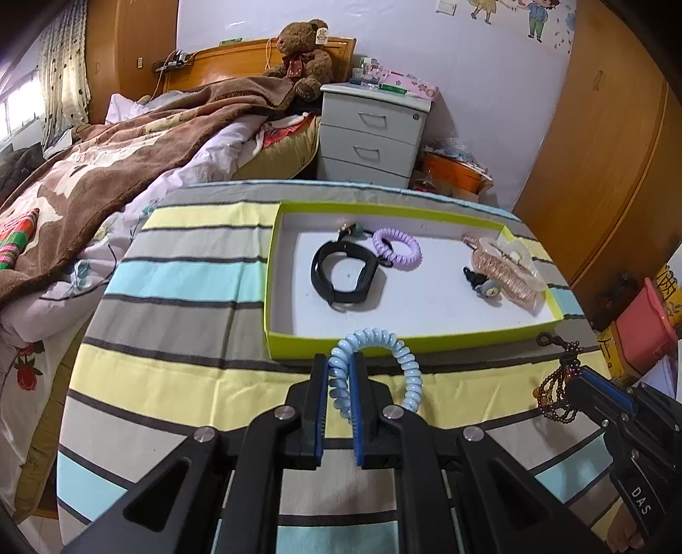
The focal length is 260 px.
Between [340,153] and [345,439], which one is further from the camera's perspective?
[340,153]

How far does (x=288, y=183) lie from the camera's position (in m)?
0.332

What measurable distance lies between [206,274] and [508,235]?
342 millimetres

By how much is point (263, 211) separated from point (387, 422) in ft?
0.877

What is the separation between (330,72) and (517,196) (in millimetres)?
1162

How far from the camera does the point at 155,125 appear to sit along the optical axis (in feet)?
2.308

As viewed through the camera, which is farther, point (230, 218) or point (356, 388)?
point (230, 218)

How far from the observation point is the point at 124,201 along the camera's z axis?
36.9 centimetres

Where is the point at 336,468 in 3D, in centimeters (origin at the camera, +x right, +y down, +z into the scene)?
(0.0, 10.6, 13.3)

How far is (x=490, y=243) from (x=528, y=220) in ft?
3.516

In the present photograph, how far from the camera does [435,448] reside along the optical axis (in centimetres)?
6.4

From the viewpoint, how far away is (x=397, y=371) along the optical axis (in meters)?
0.179

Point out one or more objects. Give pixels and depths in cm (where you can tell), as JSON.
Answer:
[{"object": "striped cloth", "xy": [171, 375], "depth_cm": 15.3}, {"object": "tray", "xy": [433, 302], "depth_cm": 22.3}, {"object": "blue coil", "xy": [404, 361]}]

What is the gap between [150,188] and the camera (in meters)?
0.399

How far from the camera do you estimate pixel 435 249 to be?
0.893ft

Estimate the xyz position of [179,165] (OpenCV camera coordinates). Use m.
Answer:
(-0.371, -0.301, 0.483)

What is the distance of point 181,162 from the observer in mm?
487
